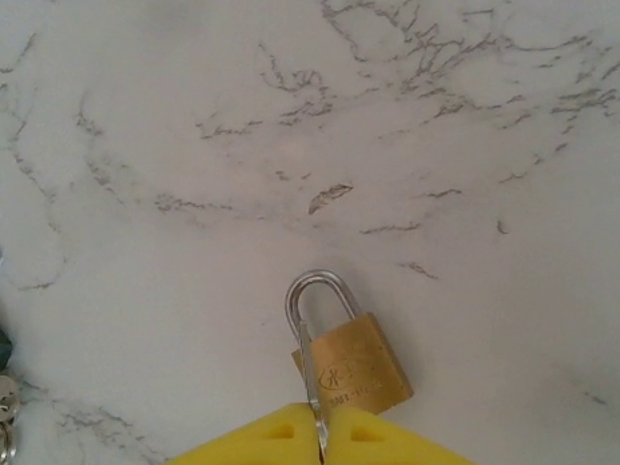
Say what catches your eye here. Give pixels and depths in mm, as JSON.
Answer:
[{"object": "brass padlock", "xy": [352, 362], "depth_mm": 136}]

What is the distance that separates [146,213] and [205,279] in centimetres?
3.4

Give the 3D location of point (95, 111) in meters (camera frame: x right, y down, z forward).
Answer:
(-0.079, -0.045, 0.195)

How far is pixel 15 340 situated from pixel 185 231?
0.282 ft

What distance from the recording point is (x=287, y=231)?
0.519ft

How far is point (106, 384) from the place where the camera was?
180 millimetres

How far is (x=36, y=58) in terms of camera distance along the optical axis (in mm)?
211

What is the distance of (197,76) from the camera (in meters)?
0.178

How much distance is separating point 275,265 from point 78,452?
0.326 feet

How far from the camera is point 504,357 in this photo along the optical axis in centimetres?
13.1

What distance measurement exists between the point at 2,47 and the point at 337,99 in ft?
0.512

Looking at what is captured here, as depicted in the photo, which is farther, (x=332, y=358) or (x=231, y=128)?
(x=231, y=128)

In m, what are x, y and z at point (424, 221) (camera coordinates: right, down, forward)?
(0.031, -0.003, 0.142)

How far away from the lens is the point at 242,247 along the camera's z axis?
164 millimetres

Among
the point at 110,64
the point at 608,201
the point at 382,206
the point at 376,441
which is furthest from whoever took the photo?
the point at 110,64

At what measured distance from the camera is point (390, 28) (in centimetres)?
15.2

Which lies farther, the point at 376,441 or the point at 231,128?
the point at 231,128

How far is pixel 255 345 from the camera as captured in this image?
0.159 meters
